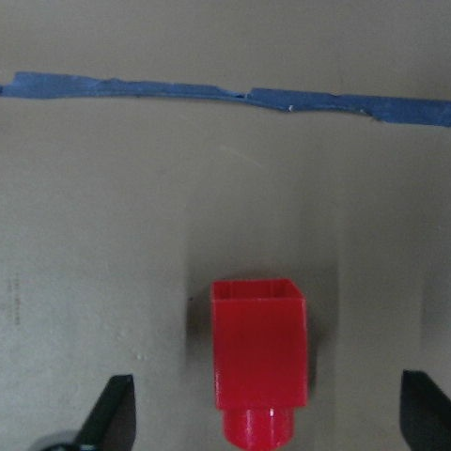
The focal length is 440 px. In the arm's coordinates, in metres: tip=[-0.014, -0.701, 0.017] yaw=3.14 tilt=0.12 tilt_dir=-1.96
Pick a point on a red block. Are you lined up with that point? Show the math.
Red block: at (259, 315)
Where the gripper would land: (265, 382)
Offset right in the image ≈ -0.003 m
Offset up in the image ≈ 0.028 m
Image right, in the arm's axes = (cos(yaw), sin(yaw)) = (cos(3.14), sin(3.14)) = (-1.000, 0.002)
Image up, in the arm's axes = (-sin(yaw), cos(yaw)) = (-0.002, -1.000)
Move = offset right × image right + offset up × image up = -0.003 × (-1.000, 0.002) + 0.028 × (-0.002, -1.000) = (0.003, -0.028) m
Goal = tip + move = (-0.014, -0.701) + (0.003, -0.028) = (-0.011, -0.729) m
Distance to move = √(0.003² + (-0.028)²) = 0.028 m
Lined up (within 0.02 m)? 0.028 ≥ 0.02, so no
